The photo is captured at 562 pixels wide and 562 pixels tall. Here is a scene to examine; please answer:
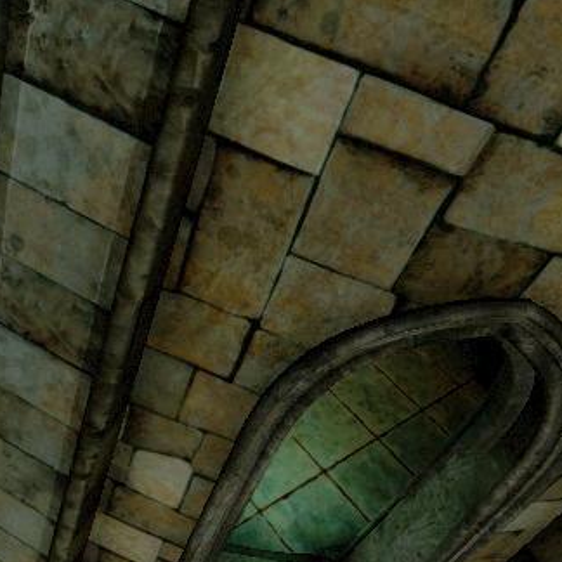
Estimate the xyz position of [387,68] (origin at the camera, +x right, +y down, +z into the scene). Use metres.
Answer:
(0.39, -0.81, 2.38)

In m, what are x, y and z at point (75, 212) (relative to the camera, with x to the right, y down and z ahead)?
(-0.87, -0.28, 2.29)

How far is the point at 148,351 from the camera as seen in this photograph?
3.22 meters

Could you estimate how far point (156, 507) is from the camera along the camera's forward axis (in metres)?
3.87

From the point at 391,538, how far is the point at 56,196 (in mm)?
3994

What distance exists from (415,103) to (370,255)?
0.68m

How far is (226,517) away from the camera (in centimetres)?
376

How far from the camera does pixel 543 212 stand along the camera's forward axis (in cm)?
263

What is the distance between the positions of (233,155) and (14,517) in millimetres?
2614

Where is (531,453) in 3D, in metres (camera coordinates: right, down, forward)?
(1.52, 1.09, 3.52)

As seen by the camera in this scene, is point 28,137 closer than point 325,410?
Yes

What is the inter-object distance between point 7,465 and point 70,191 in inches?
72.1

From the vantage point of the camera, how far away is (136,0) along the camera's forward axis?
1.94 m

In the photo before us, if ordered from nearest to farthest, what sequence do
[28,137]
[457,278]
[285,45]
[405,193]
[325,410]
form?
[28,137] < [285,45] < [405,193] < [457,278] < [325,410]

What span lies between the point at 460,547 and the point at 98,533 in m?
2.82

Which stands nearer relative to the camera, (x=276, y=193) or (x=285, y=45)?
(x=285, y=45)

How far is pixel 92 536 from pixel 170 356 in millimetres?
2141

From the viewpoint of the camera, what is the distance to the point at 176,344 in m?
3.16

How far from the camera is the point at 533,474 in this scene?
3.65m

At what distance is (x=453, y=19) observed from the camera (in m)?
2.28

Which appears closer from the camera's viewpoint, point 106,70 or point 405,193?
point 106,70

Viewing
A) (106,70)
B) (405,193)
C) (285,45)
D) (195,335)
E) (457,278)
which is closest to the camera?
(106,70)

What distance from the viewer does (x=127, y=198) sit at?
2.20 meters
